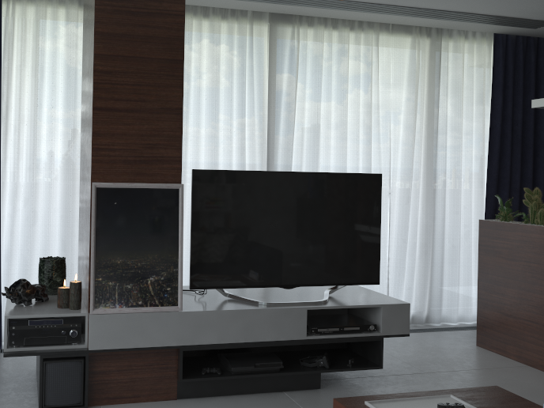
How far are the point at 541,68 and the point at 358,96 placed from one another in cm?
181

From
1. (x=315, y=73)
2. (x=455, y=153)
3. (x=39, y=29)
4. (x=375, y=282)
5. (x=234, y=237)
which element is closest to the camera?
(x=234, y=237)

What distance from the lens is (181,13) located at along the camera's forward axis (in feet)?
12.5

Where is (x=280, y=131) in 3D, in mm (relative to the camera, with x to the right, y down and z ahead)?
(66, -589, 5672)

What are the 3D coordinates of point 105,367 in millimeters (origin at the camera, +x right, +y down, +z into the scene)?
(-901, 883, 3775)

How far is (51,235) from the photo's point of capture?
5077 millimetres

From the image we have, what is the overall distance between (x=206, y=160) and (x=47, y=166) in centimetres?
122

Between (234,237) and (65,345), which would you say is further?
(234,237)

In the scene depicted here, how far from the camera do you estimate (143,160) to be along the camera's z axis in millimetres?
3793

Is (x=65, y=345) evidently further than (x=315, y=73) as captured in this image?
No

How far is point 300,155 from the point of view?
5.68 m

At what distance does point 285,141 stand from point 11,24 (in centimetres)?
226

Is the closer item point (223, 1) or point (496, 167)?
point (223, 1)

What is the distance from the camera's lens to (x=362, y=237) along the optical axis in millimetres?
4432

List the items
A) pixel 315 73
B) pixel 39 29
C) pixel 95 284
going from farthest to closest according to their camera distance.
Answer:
1. pixel 315 73
2. pixel 39 29
3. pixel 95 284

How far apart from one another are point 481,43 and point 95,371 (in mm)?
4365

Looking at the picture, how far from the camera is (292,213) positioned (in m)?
4.26

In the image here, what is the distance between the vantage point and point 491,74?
248 inches

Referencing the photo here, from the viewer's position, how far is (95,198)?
370cm

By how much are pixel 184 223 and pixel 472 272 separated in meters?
2.65

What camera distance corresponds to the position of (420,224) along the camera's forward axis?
6139 mm

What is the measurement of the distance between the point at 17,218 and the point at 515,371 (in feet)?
11.9

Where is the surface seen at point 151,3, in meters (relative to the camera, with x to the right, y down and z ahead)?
(-0.66, -1.10, 3.77)
